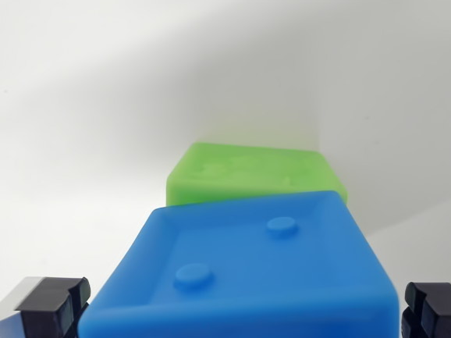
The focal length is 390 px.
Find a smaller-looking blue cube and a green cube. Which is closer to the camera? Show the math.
Smaller-looking blue cube: at (266, 284), depth ≈ 7.5 cm
Green cube: at (212, 172), depth ≈ 12.2 cm
Depths: 7.5 < 12.2
Closer: smaller-looking blue cube
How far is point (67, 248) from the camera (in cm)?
17.6
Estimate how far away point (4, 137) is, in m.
0.161
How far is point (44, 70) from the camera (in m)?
0.153
